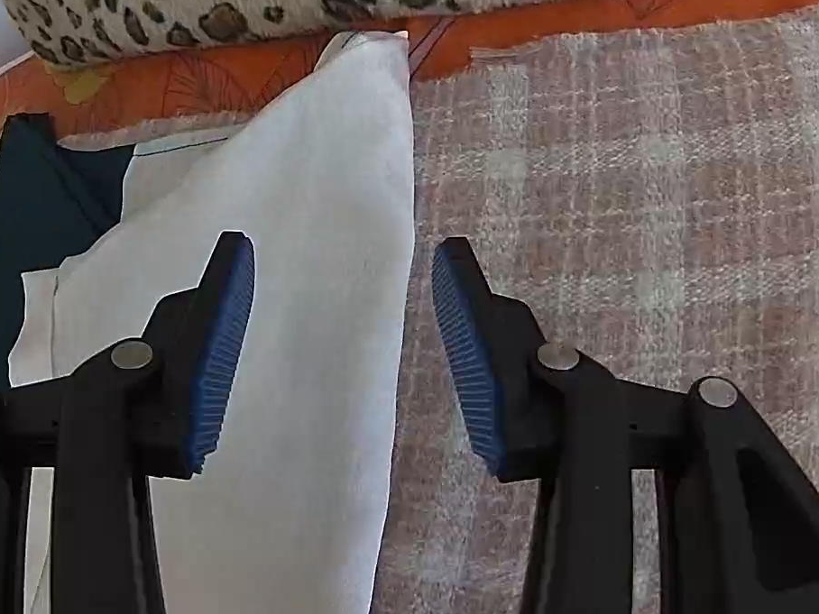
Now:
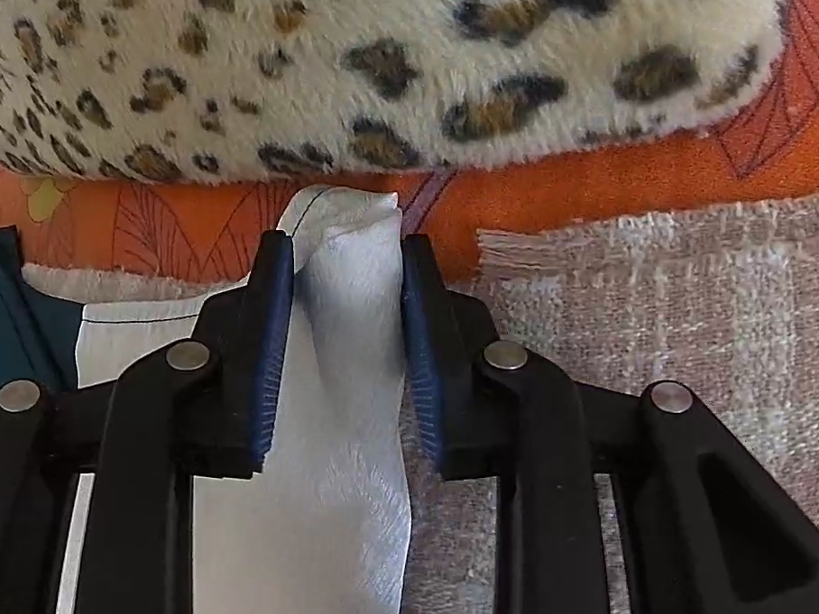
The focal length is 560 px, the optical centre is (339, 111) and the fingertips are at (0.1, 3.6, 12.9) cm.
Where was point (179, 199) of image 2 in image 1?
[230, 60]
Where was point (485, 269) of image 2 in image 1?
[475, 63]
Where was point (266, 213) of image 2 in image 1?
[309, 59]
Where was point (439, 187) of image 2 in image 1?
[444, 27]
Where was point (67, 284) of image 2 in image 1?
[114, 138]
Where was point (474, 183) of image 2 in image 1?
[468, 22]
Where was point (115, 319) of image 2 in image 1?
[169, 148]
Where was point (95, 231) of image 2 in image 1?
[143, 97]
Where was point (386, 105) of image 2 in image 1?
out of view
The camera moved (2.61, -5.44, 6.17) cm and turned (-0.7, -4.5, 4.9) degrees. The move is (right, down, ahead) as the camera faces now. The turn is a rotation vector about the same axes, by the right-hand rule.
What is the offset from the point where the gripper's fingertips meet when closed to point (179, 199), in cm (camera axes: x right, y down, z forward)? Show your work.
Match in image 1: (230, 60)
Lens distortion: small
Corrected for the turn = (230, 60) rotated by (0.7, 4.5, -4.9) degrees = (271, 61)
Parallax in y = 61 - 199 = -138 px
Pixels from centre = 61 - 111 = -50 px
Depth = (focal length * move down - pixels from centre * move ahead) / parallax = (560 * (-5.44) - (-50) * 6.17) / (-138) = (-3046.4 - (-308.5)) / (-138) = -2737.9 / (-138) = 19.8 cm
Right of the camera ≈ -5.9 cm
Down from the camera ≈ 3.3 cm
From the fingertips = (right, down, depth) - fingertips = (-5.9, 3.3, 19.8) - (0.1, 3.6, 12.9) = (-6.0, -0.3, 6.9) cm
Would closing now pinch that exact spot? no
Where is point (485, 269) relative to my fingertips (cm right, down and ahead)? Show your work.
Match in image 1: (475, 63)
Lens distortion: small
Corrected for the turn = (475, 63) rotated by (0.7, 4.5, -4.9) degrees = (518, 41)
Parallax in y = 41 - 269 = -228 px
Pixels from centre = 41 - 111 = -70 px
Depth = (focal length * move down - pixels from centre * move ahead) / parallax = (560 * (-5.44) - (-70) * 6.17) / (-228) = (-3046.4 - (-431.9)) / (-228) = -2614.5 / (-228) = 11.5 cm
Right of the camera ≈ 3.2 cm
Down from the camera ≈ 3.4 cm
From the fingertips = (right, down, depth) - fingertips = (3.2, 3.4, 11.5) - (0.1, 3.6, 12.9) = (3.1, -0.2, -1.4) cm
Would closing now pinch that exact spot? maybe
